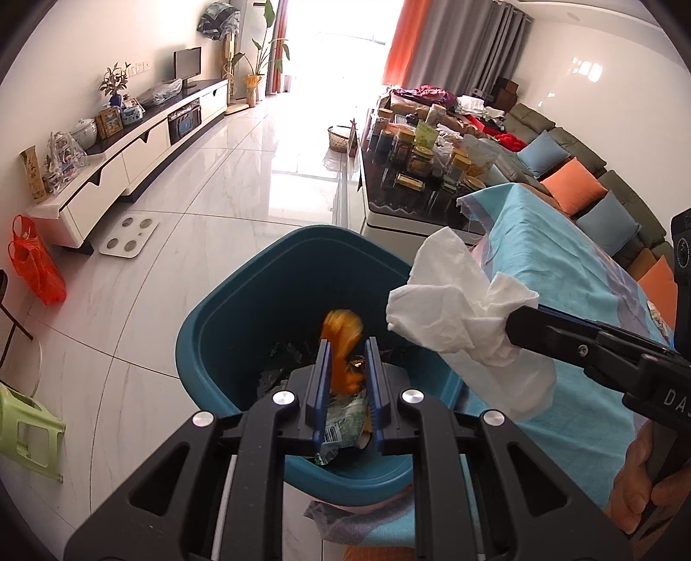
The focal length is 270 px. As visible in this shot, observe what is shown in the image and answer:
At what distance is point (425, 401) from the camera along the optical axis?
0.079 m

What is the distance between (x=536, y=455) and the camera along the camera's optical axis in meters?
0.046

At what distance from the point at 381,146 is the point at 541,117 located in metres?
2.272

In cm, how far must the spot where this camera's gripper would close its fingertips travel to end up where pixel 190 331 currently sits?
11.0

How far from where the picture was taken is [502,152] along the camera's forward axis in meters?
1.708

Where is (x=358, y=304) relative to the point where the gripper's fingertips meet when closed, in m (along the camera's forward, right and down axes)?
(0.151, 0.010, -0.008)

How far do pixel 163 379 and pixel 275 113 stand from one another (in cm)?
264.9

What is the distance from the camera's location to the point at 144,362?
0.682 meters

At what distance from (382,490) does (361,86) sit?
4.128 m

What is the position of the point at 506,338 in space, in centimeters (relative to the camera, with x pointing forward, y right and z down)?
(10.2, 7.0, 2.7)

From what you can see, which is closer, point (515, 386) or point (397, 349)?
point (515, 386)

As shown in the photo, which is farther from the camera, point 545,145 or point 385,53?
point 385,53

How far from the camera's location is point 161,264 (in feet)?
3.093

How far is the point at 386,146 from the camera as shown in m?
1.048

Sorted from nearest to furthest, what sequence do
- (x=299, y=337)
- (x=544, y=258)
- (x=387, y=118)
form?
(x=544, y=258)
(x=299, y=337)
(x=387, y=118)

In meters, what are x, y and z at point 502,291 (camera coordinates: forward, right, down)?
(0.111, 0.072, 0.006)

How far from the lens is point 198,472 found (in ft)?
0.146

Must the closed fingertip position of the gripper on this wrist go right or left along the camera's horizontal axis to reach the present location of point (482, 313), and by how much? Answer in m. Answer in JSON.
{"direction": "right", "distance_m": 0.059}

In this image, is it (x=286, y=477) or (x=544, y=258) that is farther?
(x=544, y=258)

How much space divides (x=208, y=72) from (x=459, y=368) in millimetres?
3159

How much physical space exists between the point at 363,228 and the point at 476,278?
75.5 cm

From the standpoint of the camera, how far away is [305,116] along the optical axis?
2354mm

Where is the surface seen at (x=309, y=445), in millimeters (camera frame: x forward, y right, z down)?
(64, -11, 47)

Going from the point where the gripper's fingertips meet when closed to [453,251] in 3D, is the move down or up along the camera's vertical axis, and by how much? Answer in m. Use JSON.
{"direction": "up", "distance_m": 0.049}

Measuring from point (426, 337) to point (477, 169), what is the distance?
1.093m

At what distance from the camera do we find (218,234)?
44.39 inches

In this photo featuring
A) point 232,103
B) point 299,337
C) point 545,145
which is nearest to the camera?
point 299,337
